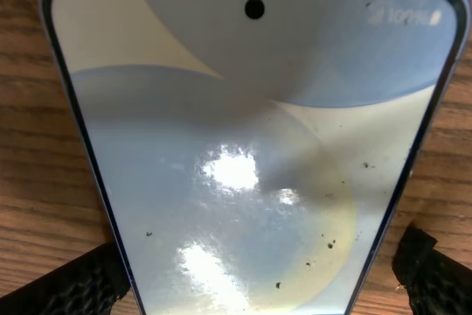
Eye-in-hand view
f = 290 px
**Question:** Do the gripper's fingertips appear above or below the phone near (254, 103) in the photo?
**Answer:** below

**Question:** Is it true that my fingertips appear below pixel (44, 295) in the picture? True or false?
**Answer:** false

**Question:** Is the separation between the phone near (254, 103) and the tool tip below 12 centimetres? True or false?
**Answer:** true

